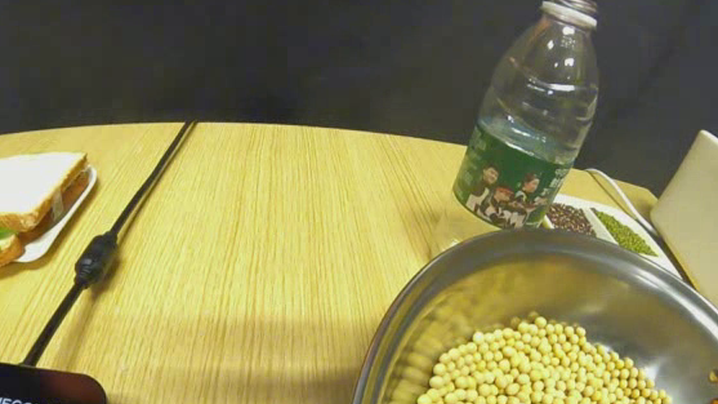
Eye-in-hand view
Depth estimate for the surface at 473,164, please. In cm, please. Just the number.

25.5

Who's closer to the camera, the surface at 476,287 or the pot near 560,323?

surface at 476,287

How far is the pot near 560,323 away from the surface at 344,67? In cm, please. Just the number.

34.7

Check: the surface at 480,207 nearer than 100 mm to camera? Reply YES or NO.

NO

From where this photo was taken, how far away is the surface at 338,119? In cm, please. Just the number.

47.0

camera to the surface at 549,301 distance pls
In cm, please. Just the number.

22.1

